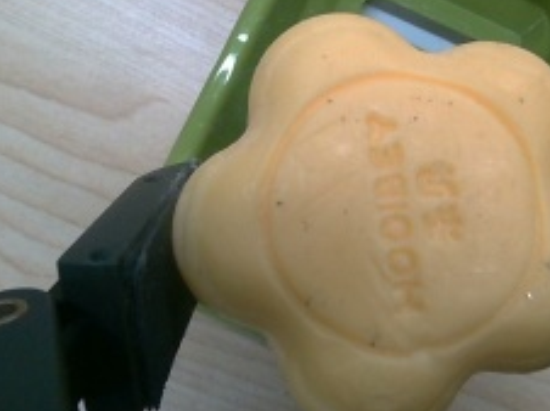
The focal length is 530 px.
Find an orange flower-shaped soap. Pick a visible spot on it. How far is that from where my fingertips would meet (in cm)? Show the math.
Where the fingertips would meet: at (386, 212), depth ~ 11.2 cm
Orange flower-shaped soap: at (383, 237), depth ~ 6.5 cm
Forward = object depth - fingertip depth = 6.5 - 11.2 = -4.7 cm
Right of the fingertips ~ -0.4 cm
Down from the fingertips ~ 0.0 cm
Distance = sqrt(forward**2 + right**2 + down**2) = sqrt((-4.7)**2 + (-0.4)**2 + 0.0**2) = 4.7 cm
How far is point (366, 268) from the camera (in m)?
0.065
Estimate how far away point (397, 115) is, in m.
0.065
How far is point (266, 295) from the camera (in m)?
0.068
